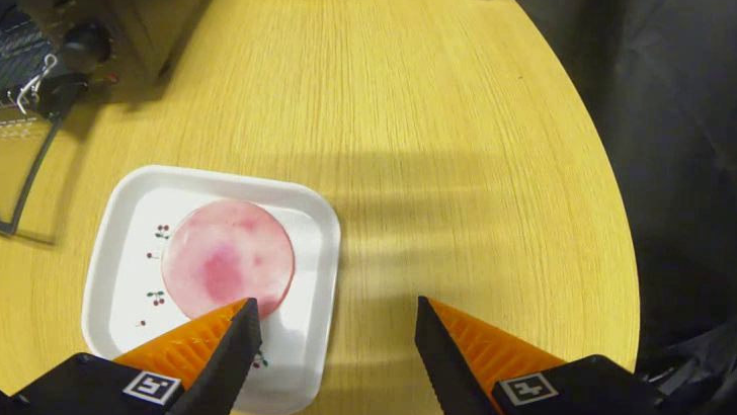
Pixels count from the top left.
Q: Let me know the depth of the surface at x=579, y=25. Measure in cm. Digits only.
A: 50.9
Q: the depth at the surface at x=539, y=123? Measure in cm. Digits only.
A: 21.5
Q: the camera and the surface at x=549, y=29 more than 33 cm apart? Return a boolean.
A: true
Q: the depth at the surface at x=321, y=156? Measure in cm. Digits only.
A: 19.3
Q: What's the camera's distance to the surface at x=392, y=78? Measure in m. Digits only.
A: 0.225
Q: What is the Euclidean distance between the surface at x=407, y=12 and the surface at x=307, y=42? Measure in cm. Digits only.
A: 11.4
